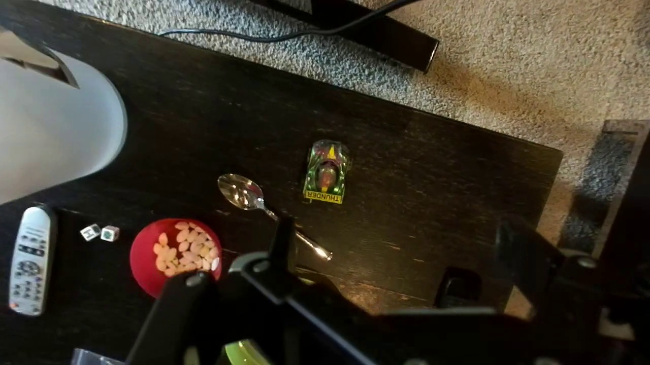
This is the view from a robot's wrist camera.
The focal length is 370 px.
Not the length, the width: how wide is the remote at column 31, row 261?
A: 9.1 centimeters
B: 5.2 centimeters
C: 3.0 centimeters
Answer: B
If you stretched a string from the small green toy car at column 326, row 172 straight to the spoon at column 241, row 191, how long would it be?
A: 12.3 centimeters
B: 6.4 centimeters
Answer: A
